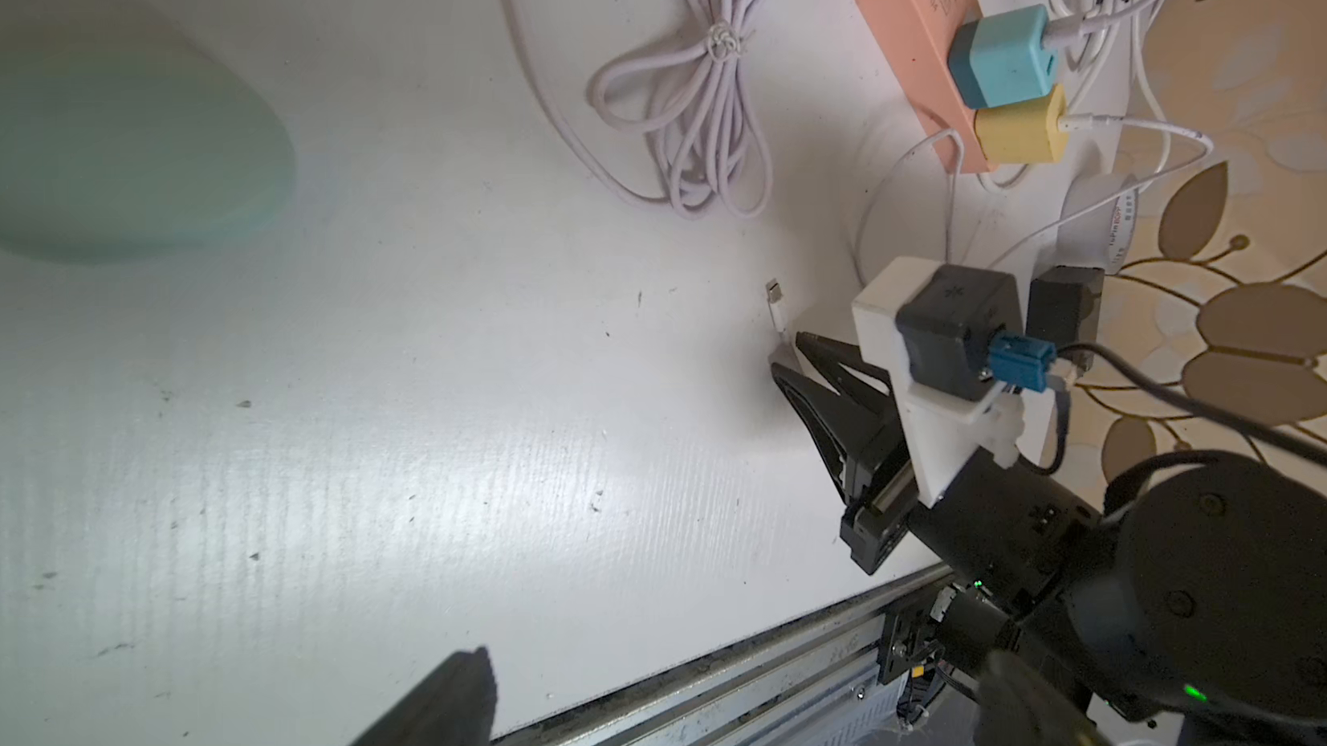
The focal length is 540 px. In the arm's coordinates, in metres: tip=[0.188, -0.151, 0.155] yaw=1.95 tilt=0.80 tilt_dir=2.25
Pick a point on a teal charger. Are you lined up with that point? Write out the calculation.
Teal charger: at (1002, 65)
Where the gripper would land, going straight down: (454, 451)
Offset right in the image ≈ 0.268 m
Offset up in the image ≈ 0.149 m
Image right, in the arm's axes = (cos(yaw), sin(yaw)) = (cos(1.95), sin(1.95)) = (-0.370, 0.929)
Image up, in the arm's axes = (-sin(yaw), cos(yaw)) = (-0.929, -0.370)
Move = offset right * image right + offset up * image up = 0.268 * (-0.370, 0.929) + 0.149 * (-0.929, -0.370) = (-0.238, 0.194) m
Goal = tip + move = (0.188, -0.151) + (-0.238, 0.194) = (-0.050, 0.043) m
Distance to move = sqrt((-0.238)^2 + 0.194^2) = 0.307 m
Lined up (within 0.02 m)? 0.307 >= 0.02, so no
